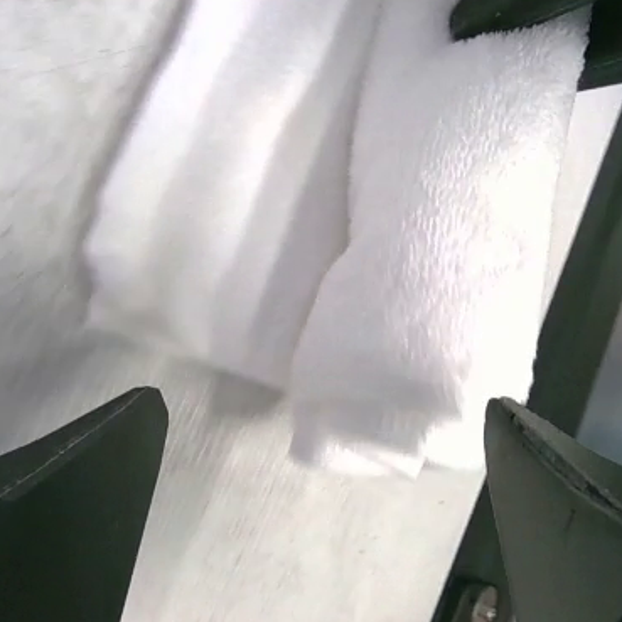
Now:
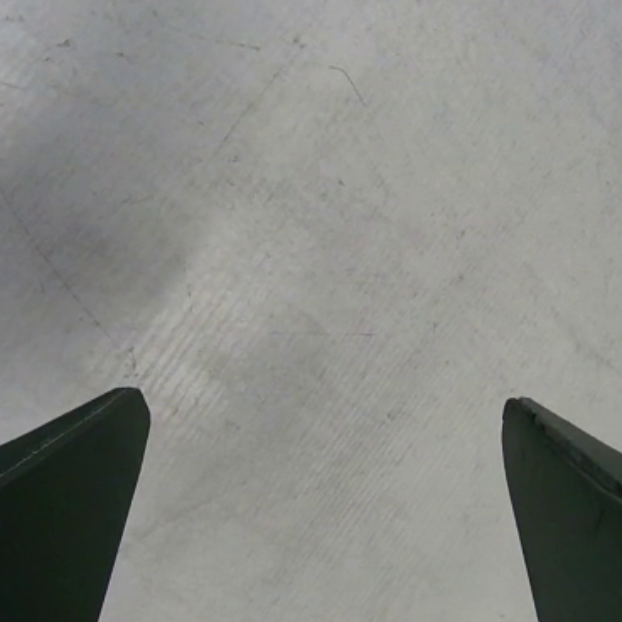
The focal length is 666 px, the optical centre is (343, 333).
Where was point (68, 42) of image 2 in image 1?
out of view
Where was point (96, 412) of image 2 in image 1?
on the gripper
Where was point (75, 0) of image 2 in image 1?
out of view
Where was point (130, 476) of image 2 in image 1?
on the gripper
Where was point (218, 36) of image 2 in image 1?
out of view
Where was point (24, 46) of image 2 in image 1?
out of view
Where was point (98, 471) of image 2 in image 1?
on the gripper
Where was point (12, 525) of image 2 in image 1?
on the gripper
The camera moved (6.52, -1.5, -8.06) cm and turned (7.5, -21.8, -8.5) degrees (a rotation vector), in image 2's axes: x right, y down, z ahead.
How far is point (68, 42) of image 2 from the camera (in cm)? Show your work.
In image 1: out of view, so can't triangulate
Depth ≈ 20.9 cm
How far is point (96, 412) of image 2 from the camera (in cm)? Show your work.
In image 1: it moves with the camera, so can't triangulate
Depth ≈ 12.7 cm
